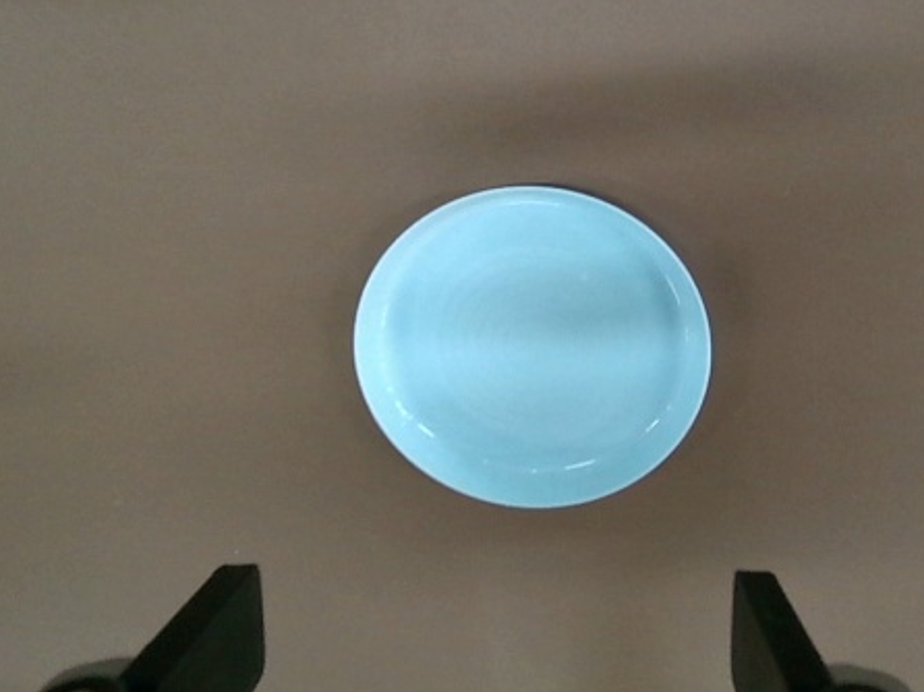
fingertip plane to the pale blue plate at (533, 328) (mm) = 266
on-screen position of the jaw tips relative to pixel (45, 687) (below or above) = above
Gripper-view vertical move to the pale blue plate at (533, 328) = up
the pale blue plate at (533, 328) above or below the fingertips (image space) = above
